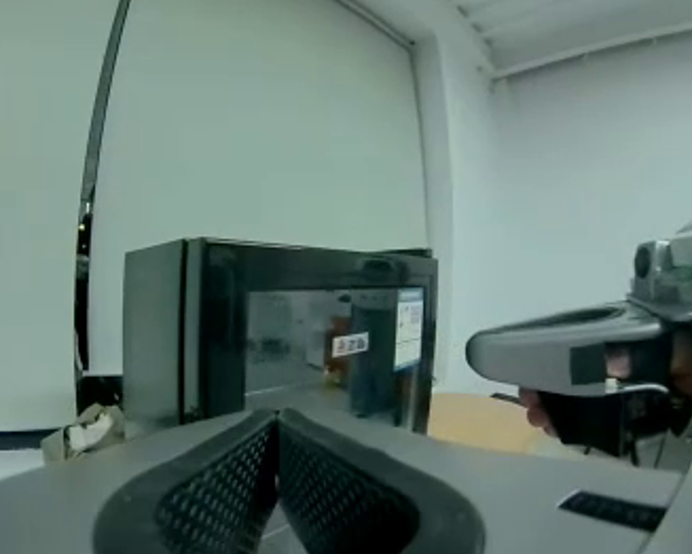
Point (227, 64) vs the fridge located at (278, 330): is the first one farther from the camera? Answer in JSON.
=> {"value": true}
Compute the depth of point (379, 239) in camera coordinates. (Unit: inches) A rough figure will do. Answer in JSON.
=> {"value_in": 65}
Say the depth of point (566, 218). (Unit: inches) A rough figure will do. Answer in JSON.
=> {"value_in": 92}
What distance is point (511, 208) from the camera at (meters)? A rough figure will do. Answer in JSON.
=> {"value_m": 2.55}
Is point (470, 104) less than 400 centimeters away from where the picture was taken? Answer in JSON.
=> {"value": true}
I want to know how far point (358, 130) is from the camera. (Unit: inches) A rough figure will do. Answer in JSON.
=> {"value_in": 61}
